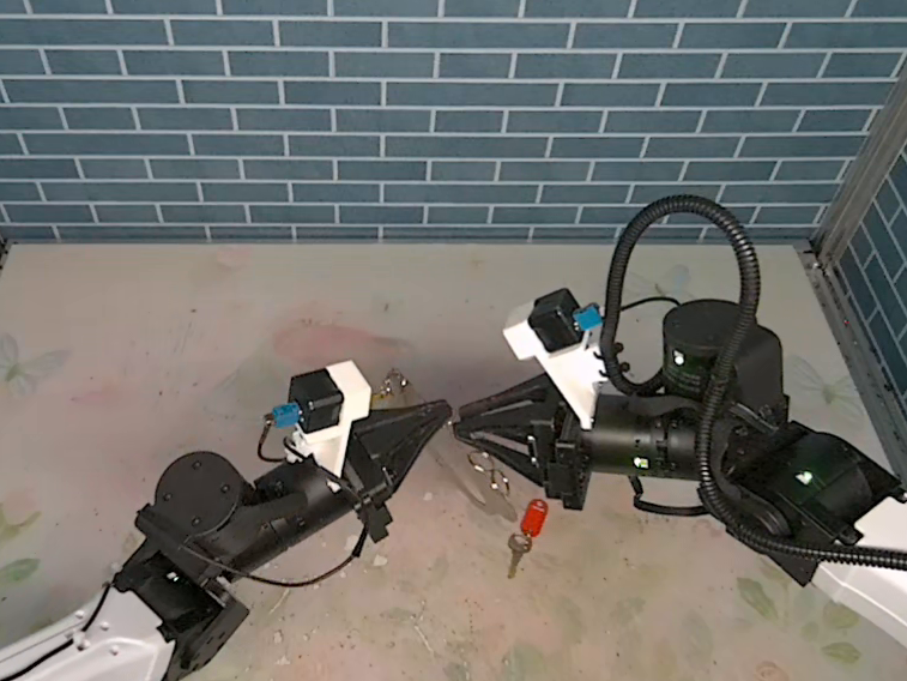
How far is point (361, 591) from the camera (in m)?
0.921
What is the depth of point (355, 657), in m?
0.873
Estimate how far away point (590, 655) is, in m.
0.878
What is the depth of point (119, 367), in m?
1.097
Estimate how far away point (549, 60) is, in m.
1.046
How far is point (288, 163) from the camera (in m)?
1.166
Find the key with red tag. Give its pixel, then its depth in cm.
(532, 523), 96.6 cm
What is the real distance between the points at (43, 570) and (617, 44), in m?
0.869
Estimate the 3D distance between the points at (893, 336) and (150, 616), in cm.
100.4
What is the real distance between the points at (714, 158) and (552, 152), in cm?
21.8
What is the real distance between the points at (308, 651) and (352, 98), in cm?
64.2
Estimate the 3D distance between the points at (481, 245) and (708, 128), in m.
0.332
